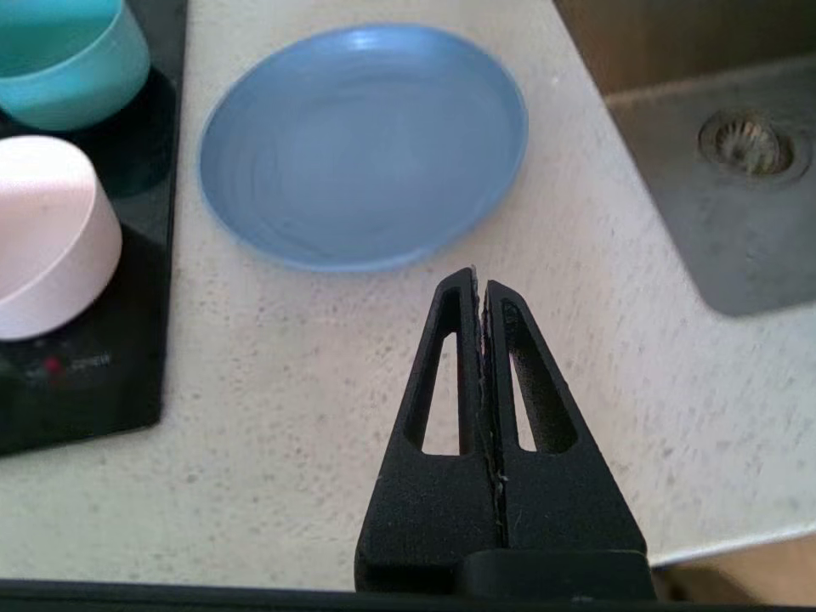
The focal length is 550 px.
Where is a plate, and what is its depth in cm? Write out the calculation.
Position in the image: (362, 144)
Edges: (200, 147), (525, 147)
Size in the image = 525 - 200 = 325 px
Real size ~ 19.6 cm
Depth = focal length * real size / size in the image = 550 * 19.6 / 325 = 33.2 cm
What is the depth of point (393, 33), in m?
0.379
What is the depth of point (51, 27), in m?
0.398
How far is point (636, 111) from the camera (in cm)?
65.8
